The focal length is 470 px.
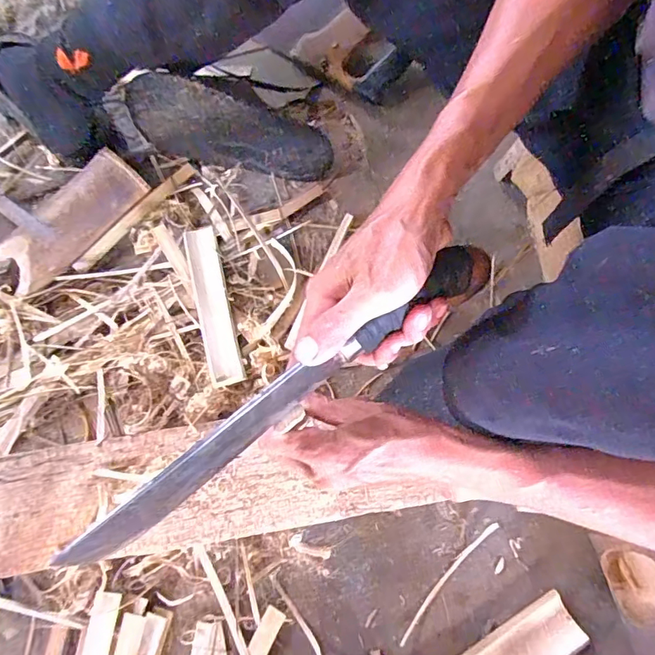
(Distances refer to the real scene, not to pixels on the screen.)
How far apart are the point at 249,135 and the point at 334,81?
0.525 ft

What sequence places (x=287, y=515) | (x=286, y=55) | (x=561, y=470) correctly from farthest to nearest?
(x=286, y=55)
(x=287, y=515)
(x=561, y=470)

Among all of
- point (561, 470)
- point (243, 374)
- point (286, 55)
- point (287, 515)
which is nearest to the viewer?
point (561, 470)

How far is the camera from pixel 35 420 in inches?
20.67

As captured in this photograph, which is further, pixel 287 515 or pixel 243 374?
pixel 243 374

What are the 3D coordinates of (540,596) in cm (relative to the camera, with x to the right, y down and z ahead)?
(22.9, 28.8, 50.1)

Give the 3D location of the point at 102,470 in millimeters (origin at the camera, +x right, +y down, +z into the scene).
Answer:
(-232, 147, 482)

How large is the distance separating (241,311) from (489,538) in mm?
379

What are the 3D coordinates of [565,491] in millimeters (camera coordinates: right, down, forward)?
(150, 103, 293)

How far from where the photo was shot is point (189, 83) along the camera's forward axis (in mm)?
510

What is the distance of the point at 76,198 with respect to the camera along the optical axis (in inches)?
21.03

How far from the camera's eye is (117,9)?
1.532ft

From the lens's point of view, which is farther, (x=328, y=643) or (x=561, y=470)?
(x=328, y=643)

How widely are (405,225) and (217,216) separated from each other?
36.4cm

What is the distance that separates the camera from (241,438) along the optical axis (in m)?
0.294

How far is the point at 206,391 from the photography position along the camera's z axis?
20.65 inches

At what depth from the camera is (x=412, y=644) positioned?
0.493 m

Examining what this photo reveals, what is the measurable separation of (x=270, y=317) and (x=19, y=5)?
59.7 centimetres

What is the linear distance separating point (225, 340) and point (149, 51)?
330 mm

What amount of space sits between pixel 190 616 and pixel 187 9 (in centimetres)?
64.1

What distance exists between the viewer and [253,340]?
53.4 cm

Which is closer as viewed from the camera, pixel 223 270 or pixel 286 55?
pixel 223 270

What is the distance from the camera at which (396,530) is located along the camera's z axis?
1.713 feet
